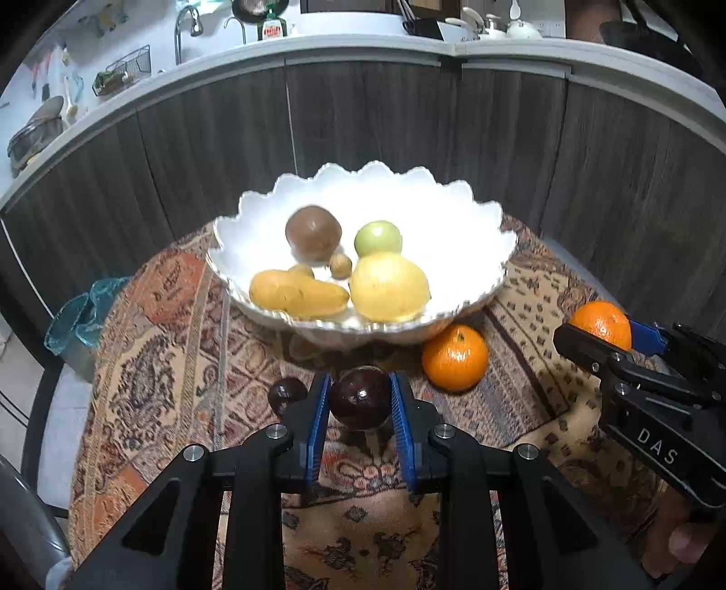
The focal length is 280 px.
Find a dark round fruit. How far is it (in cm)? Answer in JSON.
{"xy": [361, 394], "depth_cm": 10.4}
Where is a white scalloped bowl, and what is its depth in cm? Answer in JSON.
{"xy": [452, 234], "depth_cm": 29.1}
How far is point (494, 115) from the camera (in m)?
0.457
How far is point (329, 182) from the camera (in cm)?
33.8
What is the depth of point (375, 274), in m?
0.196
